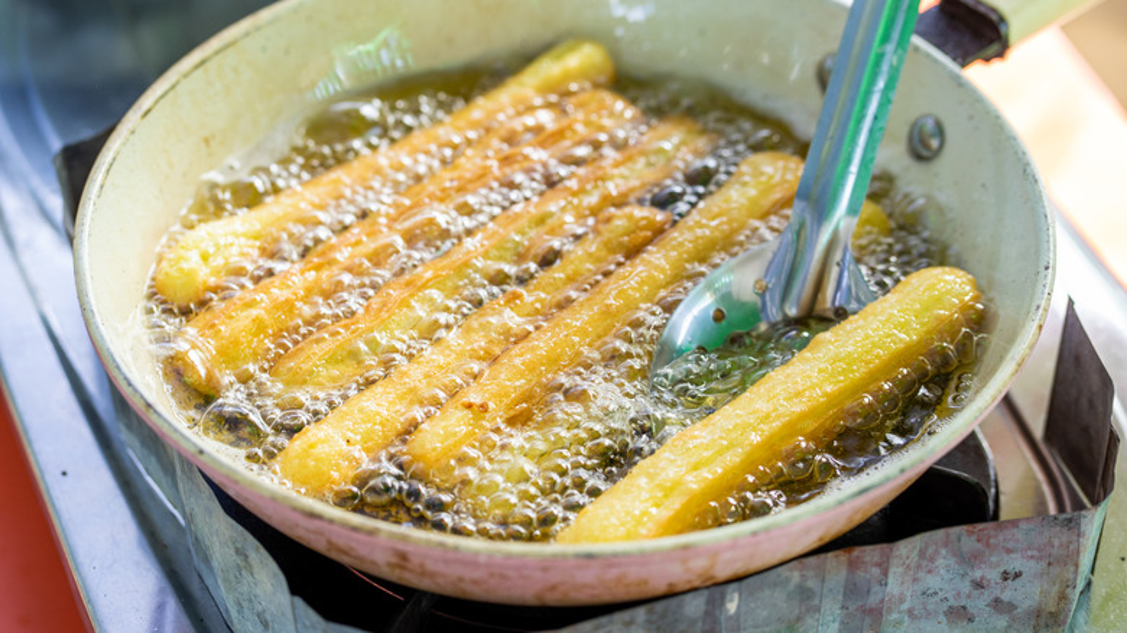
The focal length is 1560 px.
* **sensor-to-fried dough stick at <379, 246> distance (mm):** 431
